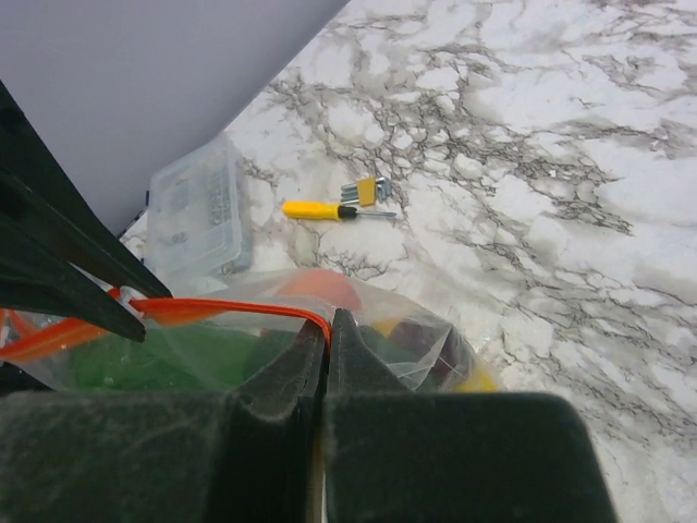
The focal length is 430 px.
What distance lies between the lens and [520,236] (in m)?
0.390

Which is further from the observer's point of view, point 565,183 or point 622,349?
point 565,183

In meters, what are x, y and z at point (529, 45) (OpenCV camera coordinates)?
(0.206, -0.252, 0.489)

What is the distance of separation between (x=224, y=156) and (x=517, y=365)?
1.436 feet

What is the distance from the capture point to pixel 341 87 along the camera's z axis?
1.948 ft

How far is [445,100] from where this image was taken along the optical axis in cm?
50.3

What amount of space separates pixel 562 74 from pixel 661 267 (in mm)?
238

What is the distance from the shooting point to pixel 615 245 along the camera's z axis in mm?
352

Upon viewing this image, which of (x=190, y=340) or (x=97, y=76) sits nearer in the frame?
(x=190, y=340)

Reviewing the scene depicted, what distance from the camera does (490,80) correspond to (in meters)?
0.489

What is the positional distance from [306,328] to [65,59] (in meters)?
0.617

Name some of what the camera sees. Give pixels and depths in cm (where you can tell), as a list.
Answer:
- yellow marker pen (316, 210): 48.7 cm
- clear plastic box (196, 218)

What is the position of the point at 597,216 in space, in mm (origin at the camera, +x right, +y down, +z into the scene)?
(214, -41, 369)

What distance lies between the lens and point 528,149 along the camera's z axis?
16.83 inches

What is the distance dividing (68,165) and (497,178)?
581 millimetres

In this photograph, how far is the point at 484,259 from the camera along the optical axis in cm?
39.5

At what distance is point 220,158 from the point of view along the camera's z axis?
22.48 inches

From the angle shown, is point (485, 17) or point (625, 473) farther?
point (485, 17)
